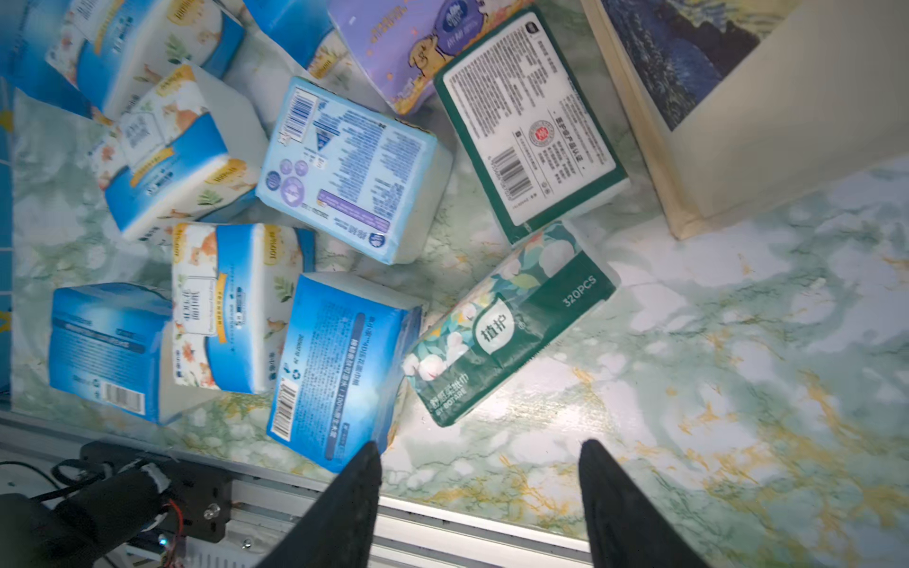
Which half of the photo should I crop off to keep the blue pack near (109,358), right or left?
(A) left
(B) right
B
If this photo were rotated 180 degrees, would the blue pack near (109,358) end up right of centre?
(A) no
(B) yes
B
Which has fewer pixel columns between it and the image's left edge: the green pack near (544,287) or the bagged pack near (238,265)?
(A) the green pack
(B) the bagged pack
B
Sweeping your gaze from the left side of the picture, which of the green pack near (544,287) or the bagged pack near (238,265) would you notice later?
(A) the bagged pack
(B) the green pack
B
